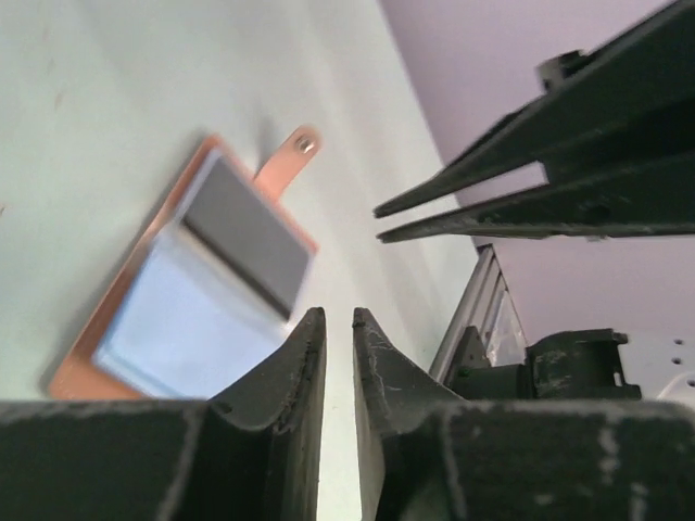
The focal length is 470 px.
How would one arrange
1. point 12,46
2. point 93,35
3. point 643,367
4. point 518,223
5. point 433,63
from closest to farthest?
1. point 518,223
2. point 12,46
3. point 93,35
4. point 643,367
5. point 433,63

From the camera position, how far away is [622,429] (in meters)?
0.03

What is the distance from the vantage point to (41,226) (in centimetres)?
17.8

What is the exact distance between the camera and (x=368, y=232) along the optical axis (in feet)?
1.31

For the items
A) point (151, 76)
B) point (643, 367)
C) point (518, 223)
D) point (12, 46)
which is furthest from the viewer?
point (643, 367)

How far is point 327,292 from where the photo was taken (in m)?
0.33

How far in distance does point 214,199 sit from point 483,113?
0.51 metres

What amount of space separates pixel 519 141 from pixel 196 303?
0.15 m

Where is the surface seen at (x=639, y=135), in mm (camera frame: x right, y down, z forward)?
(85, -36, 135)

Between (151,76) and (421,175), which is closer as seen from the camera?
(151,76)

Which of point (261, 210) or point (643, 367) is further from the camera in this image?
point (643, 367)

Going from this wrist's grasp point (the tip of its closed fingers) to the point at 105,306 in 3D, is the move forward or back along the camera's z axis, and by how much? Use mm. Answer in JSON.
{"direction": "forward", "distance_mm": 40}

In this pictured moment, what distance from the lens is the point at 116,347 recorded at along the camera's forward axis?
17.8 cm

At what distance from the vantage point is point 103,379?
0.584 ft

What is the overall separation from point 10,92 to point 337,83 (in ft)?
0.94

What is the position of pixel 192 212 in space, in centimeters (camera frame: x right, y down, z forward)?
(-7.6, -2.4, 22.8)

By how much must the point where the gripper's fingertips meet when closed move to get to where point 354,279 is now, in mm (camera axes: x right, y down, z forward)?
(8, -4, 212)

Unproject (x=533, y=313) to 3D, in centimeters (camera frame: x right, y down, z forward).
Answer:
(29.4, 8.3, 73.9)

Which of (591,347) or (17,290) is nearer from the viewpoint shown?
(17,290)

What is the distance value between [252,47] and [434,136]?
0.41 meters

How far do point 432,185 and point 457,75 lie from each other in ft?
1.75

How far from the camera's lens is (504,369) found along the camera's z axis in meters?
0.44

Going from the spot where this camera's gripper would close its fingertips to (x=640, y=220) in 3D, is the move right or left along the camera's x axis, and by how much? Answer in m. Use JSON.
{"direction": "right", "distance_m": 0.088}

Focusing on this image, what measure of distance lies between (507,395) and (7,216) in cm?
38.7

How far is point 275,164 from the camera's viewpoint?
302 millimetres

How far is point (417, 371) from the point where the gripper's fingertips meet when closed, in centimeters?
5.9

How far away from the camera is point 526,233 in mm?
164
